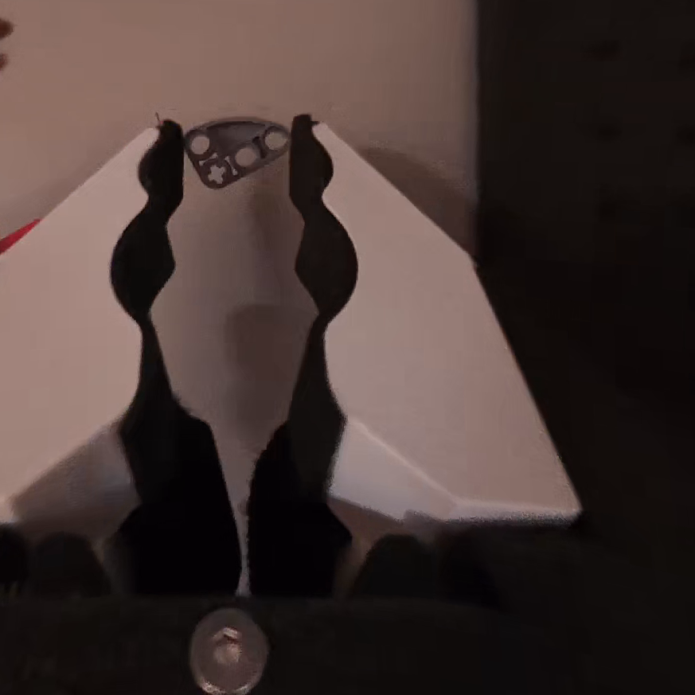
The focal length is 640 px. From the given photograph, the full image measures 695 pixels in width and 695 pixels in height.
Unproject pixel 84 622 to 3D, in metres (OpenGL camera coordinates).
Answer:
(-0.022, -0.021, -0.055)

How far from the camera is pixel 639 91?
17.7 centimetres

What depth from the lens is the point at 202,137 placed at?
14.2cm

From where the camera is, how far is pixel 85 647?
2.10 inches

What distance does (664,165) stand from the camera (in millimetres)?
179

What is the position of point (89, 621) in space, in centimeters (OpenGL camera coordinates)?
(-2.1, -2.1, -5.5)

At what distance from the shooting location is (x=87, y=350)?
79 mm

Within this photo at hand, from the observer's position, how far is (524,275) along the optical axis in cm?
17.7

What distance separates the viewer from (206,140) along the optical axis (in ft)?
0.464

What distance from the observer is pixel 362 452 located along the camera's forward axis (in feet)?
0.246

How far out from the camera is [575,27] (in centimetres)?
17.4
